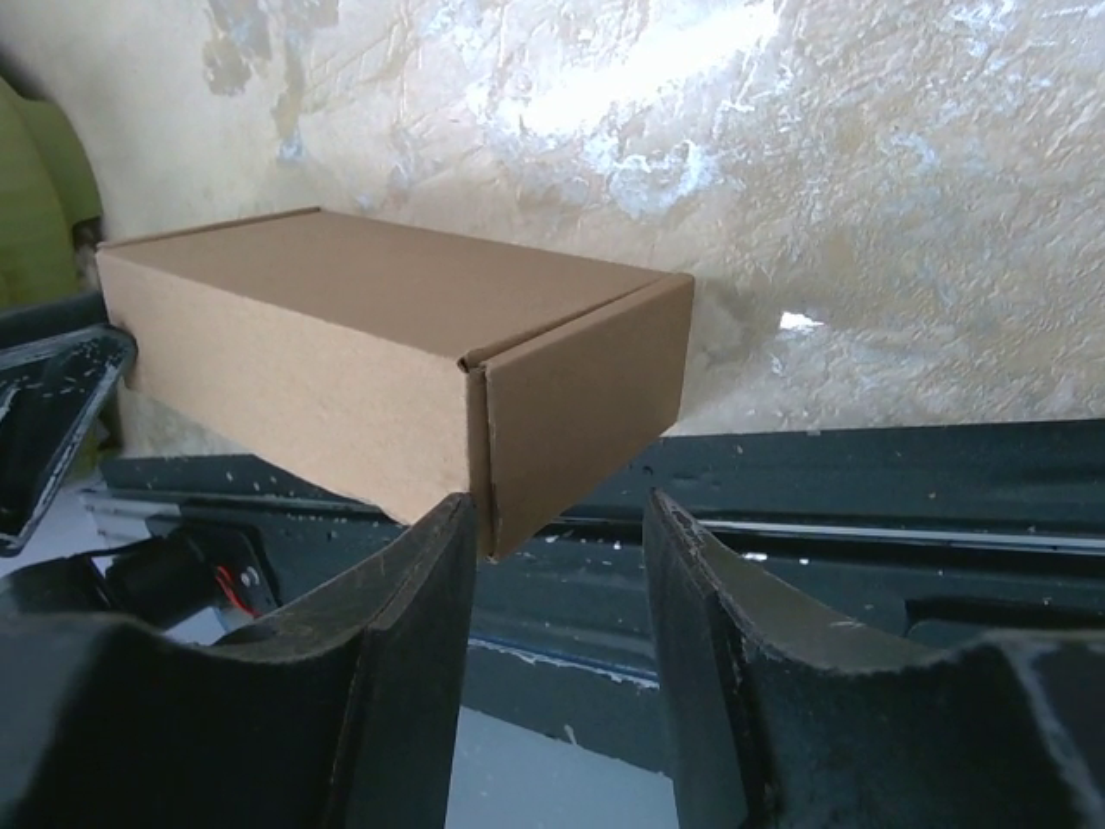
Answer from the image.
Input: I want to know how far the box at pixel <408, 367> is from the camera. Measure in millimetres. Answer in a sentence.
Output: The estimated depth of the box at pixel <408, 367> from the camera is 149 millimetres.
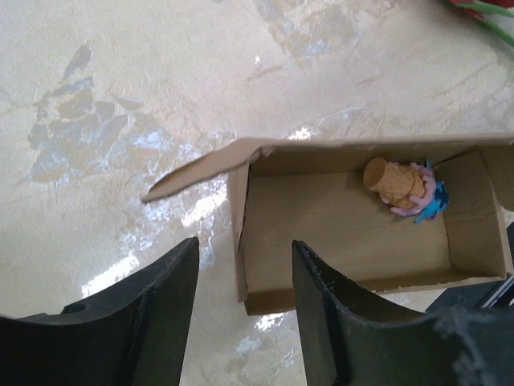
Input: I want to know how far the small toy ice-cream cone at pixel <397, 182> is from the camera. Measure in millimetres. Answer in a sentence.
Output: The estimated depth of the small toy ice-cream cone at pixel <397, 182> from the camera is 225 millimetres.
